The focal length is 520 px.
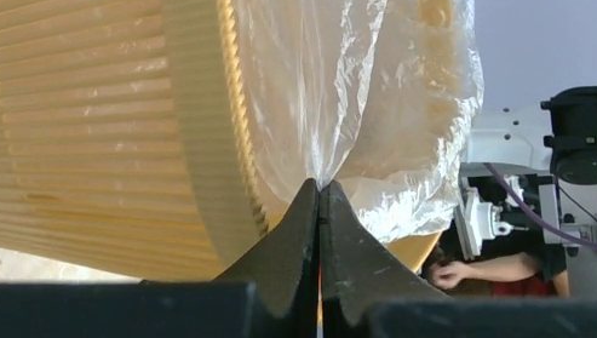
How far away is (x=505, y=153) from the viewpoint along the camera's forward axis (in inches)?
22.61

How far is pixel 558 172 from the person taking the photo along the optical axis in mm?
557

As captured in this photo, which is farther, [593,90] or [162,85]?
[593,90]

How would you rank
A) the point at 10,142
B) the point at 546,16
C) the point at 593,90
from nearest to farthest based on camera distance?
the point at 10,142, the point at 593,90, the point at 546,16

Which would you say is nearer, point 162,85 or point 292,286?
point 292,286

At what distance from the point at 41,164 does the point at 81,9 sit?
55 millimetres

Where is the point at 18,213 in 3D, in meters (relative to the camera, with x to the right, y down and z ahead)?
(-0.101, 0.016, 0.195)

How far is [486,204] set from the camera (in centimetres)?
164.3

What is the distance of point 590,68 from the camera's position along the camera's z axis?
821 millimetres

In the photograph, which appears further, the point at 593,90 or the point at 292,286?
the point at 593,90

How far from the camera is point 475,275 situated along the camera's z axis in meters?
1.623

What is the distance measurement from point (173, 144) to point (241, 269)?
0.222 ft

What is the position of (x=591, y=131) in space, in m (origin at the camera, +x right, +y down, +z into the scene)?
(0.311, -0.040, 0.539)

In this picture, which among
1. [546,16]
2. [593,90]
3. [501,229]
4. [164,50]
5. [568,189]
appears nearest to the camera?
[164,50]

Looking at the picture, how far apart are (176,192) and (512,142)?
497 mm

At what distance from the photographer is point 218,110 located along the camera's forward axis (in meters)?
0.134

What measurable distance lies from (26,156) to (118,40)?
6.0 cm

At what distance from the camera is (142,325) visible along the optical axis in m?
0.034

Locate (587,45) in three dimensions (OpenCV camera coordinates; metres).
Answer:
(0.461, -0.196, 0.797)

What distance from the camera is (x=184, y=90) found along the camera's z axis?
0.139 meters

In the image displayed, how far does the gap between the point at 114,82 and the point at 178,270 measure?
60 millimetres

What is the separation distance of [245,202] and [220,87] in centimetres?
3.1

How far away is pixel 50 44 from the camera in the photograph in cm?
16.0
